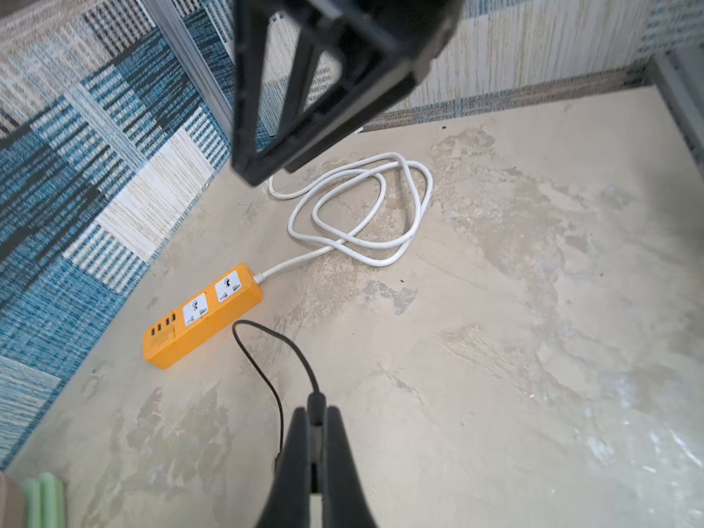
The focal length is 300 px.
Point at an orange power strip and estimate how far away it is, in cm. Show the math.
Position in the image: (229, 298)
Edge pixels: (144, 357), (254, 280)
Span in the image = √((254 - 144)² + (357 - 280)²) = 134 px
True span ≈ 15.9 cm
Distance from the camera = focal length × true span / span in the image = 300 × 15.9 / 134 = 35.6 cm
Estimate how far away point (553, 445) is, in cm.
20.5
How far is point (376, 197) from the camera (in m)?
0.423
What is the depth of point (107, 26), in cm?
49.3
